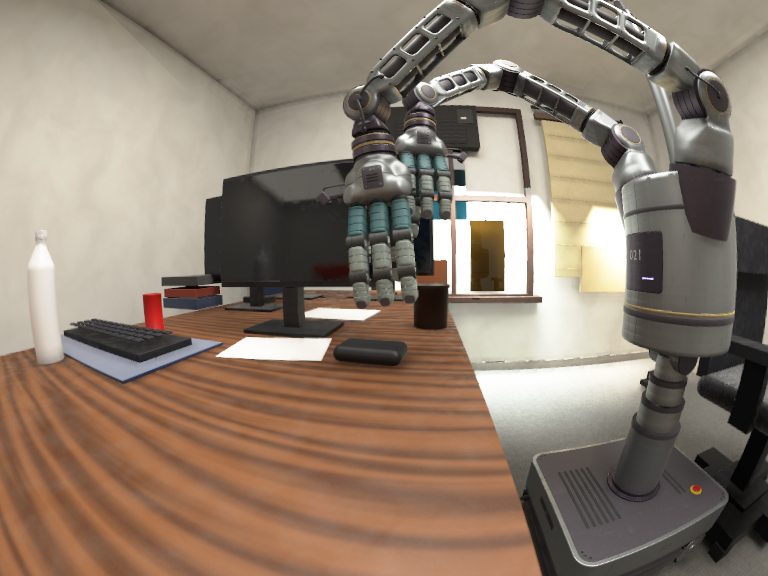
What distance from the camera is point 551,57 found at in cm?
161.4

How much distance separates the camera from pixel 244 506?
17.3 centimetres

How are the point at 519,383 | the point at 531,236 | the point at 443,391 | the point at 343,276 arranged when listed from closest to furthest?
the point at 443,391
the point at 343,276
the point at 519,383
the point at 531,236

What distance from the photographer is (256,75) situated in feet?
6.494

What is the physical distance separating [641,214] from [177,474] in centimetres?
92.8

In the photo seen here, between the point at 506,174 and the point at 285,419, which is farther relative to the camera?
the point at 506,174

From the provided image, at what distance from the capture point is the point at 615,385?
69.58 inches

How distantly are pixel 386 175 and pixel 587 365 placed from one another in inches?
111.60

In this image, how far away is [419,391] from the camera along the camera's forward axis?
0.423m

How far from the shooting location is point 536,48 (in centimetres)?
155.4

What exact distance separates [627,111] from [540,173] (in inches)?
60.73

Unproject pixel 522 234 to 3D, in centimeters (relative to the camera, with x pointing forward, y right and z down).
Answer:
(234.0, 120.7, -46.6)

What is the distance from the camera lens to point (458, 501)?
191 mm

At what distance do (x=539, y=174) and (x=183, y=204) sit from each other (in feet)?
9.867

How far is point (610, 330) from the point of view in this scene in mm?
2254

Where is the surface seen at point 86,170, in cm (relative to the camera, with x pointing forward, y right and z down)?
(95.1, -168.8, -66.7)

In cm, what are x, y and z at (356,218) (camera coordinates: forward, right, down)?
(46.8, -4.5, -11.3)

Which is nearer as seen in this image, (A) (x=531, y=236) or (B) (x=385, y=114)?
(B) (x=385, y=114)

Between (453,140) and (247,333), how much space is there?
2227 millimetres

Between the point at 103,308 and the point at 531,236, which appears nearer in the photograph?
the point at 103,308

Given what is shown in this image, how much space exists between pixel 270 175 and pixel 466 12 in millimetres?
667

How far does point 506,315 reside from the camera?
7.932 feet

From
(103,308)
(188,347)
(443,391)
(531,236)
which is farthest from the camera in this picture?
(531,236)
